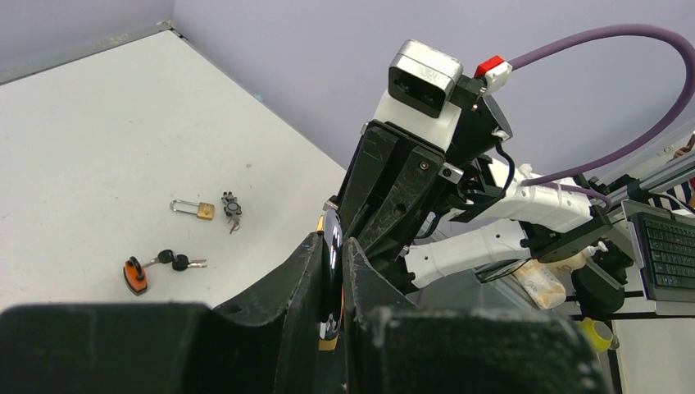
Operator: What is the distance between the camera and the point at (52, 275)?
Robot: 493 millimeters.
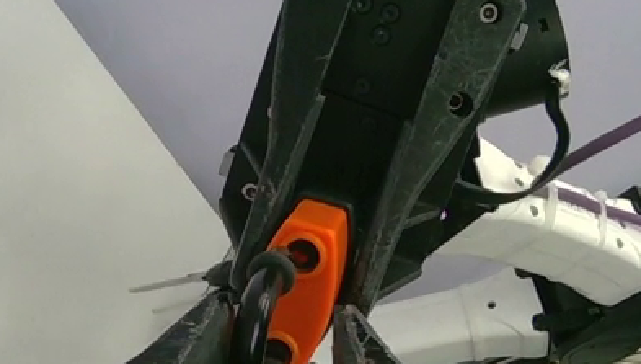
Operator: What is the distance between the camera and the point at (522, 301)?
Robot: 549 millimeters.
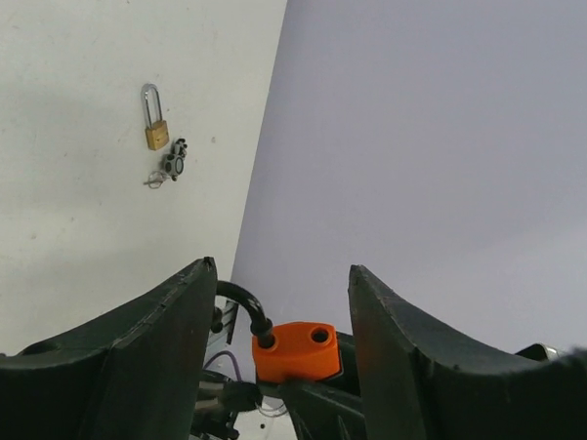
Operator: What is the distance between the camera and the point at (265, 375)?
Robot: 209 millimeters.
